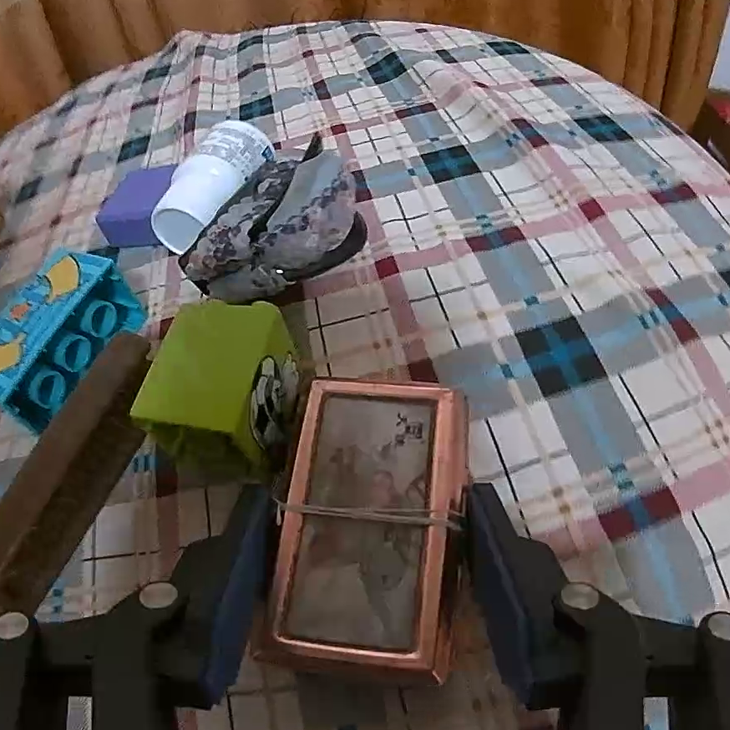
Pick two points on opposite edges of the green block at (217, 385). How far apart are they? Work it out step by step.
Physical size ≈ 4.4 cm
Endpoints: (202, 466), (233, 304)
Size in the image = sqrt((233 - 202)^2 + (466 - 304)^2) = 165 px
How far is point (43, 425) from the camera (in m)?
0.15
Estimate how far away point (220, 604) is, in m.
0.08
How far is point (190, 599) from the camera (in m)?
0.08
